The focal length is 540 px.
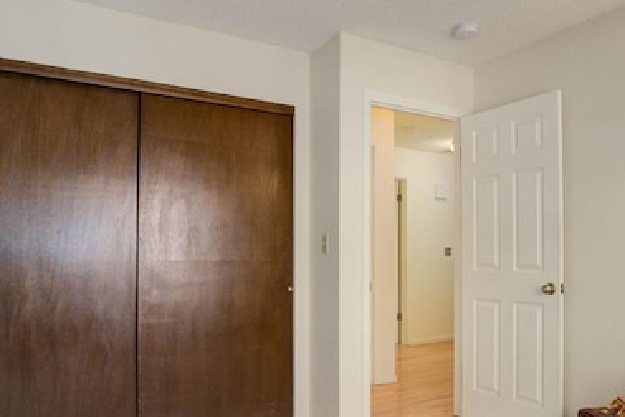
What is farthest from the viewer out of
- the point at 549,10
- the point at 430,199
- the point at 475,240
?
the point at 430,199

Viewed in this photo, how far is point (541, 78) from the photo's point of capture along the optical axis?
3206 millimetres

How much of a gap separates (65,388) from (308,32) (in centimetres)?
233

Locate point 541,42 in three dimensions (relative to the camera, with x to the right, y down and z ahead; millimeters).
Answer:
(1392, -1006, 3219)

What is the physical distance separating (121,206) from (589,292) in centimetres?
260

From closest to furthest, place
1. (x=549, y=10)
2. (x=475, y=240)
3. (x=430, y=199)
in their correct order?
(x=549, y=10)
(x=475, y=240)
(x=430, y=199)

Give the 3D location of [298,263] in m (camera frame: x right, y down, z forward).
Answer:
(-0.08, 0.36, 3.48)

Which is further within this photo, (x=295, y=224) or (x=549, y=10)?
(x=295, y=224)

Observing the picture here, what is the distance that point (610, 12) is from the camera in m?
2.80

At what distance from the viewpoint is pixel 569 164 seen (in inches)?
118

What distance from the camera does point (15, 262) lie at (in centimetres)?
284

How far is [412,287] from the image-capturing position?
21.8 ft

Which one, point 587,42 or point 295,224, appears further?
point 295,224

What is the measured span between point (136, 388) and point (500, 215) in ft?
7.62

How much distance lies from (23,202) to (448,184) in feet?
17.4

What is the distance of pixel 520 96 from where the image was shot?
3340 mm

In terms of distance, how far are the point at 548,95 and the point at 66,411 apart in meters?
3.10

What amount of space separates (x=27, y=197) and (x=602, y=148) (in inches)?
117

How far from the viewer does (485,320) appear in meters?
3.34

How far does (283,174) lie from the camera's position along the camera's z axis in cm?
348

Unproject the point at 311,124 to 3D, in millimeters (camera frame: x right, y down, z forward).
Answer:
(7, -528, 3557)

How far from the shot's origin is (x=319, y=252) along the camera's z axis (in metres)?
3.39

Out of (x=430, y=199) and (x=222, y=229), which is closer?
(x=222, y=229)
